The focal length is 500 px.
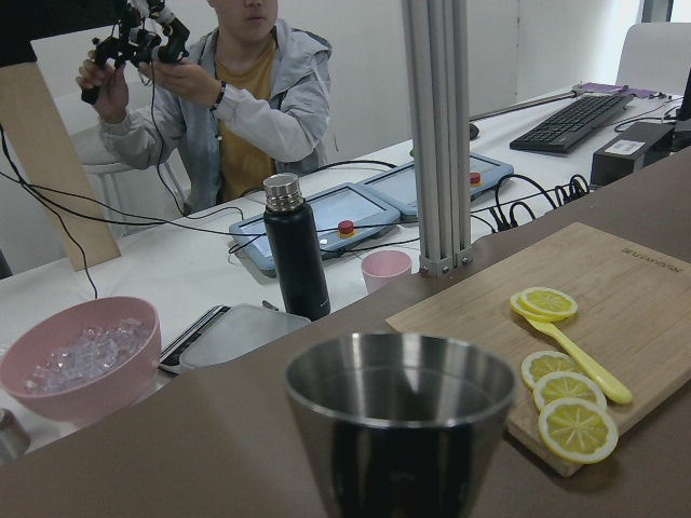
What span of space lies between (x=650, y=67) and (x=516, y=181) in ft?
2.695

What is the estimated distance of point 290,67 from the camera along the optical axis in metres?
1.279

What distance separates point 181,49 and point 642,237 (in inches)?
36.20

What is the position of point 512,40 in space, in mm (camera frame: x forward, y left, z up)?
(2293, -760, 1013)

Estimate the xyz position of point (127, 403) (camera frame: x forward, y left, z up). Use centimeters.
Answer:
(61.7, 26.8, -17.4)

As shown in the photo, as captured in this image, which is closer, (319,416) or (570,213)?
(319,416)

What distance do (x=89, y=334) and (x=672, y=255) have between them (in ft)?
2.556

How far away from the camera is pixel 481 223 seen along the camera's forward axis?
960 millimetres

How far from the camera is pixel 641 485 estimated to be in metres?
0.380

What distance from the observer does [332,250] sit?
90.6 cm

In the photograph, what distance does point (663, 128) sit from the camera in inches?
42.52

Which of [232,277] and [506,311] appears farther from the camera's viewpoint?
[232,277]

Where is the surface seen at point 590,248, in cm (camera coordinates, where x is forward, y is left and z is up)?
(63.1, -30.7, 1.7)

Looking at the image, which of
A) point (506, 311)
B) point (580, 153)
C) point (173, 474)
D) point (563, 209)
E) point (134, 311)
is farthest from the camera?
point (580, 153)

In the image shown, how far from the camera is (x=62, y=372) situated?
64.4 cm

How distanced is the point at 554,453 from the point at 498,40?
2.347 m

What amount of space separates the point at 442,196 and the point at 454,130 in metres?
0.078

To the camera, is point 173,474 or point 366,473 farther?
point 173,474

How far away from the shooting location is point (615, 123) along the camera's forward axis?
1.330 meters

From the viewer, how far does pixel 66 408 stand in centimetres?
57.0

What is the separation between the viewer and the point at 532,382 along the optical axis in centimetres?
44.9

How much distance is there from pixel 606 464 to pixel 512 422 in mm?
76

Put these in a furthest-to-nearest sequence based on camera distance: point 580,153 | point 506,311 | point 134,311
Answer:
point 580,153 > point 134,311 > point 506,311
